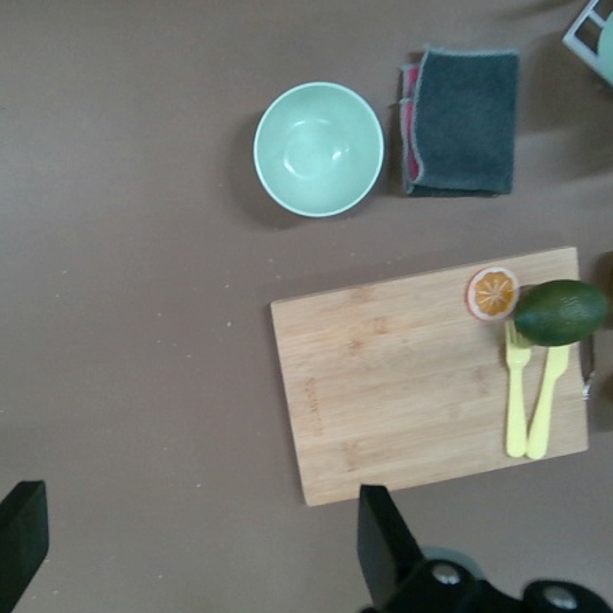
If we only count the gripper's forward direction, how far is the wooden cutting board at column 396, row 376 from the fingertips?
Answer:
about 39.8 centimetres
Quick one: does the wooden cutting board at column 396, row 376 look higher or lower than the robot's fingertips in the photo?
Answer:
higher
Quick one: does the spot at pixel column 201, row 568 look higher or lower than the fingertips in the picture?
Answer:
lower
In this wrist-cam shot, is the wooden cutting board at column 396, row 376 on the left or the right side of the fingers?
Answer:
right
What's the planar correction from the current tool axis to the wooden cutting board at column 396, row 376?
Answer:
right: 17.9 centimetres, then down: 6.5 centimetres
